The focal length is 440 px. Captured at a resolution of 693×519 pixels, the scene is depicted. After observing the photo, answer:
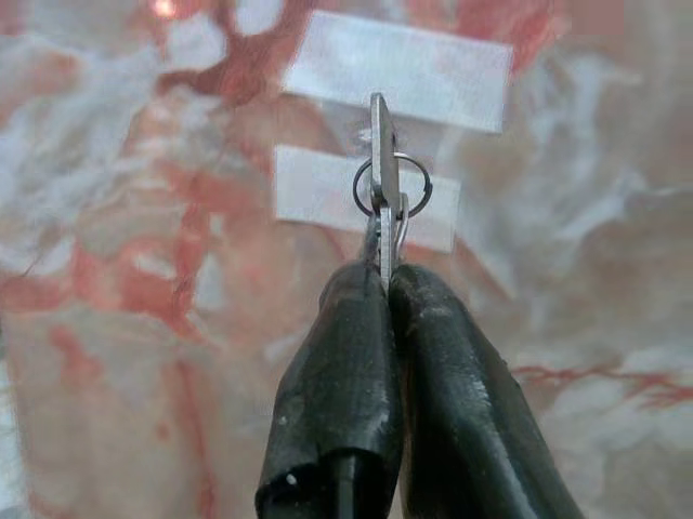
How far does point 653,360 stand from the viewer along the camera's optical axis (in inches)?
8.84

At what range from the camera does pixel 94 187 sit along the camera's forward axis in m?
0.23

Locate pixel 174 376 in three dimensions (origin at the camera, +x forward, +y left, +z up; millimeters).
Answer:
(269, 105, -75)

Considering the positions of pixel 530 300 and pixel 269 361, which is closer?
pixel 530 300

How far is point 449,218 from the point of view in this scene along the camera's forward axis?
0.684ft

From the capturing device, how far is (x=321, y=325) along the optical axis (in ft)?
0.23

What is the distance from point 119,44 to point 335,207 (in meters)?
0.12

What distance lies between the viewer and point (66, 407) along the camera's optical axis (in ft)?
0.96

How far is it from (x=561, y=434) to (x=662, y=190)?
14.6 centimetres

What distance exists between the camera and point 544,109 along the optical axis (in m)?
0.19

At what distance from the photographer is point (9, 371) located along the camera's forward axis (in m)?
0.28

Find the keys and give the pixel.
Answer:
(381, 180)

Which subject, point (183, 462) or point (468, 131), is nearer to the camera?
point (468, 131)

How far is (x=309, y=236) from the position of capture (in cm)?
22.1

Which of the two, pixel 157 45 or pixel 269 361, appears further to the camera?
pixel 269 361

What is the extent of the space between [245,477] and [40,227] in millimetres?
204

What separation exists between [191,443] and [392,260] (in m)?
0.26

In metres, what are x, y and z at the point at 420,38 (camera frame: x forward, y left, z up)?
(0.181, -0.033, 0.092)
